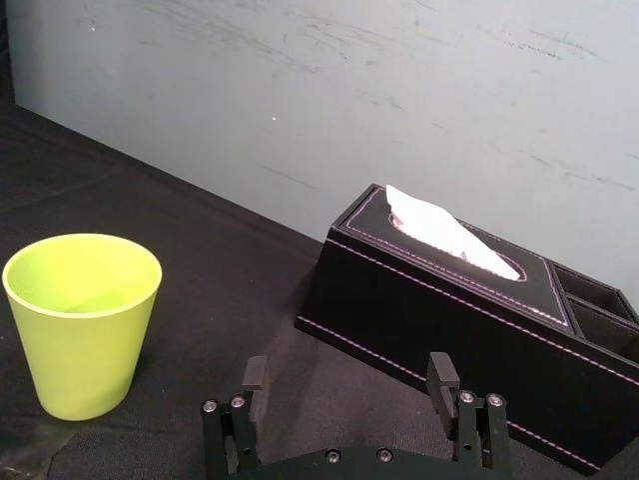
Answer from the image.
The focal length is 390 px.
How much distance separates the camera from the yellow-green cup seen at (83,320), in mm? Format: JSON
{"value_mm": 157}

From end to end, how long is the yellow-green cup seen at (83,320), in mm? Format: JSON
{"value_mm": 94}

